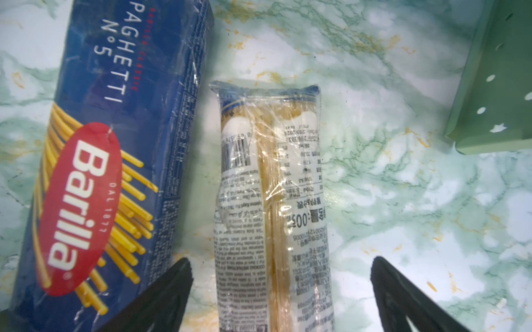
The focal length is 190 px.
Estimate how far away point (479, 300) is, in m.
0.168
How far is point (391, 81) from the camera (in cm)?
17.1
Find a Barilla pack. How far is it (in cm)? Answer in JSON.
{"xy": [98, 238], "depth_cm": 10.1}
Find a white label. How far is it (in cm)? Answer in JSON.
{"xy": [239, 217], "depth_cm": 11.5}
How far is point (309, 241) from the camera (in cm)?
12.5
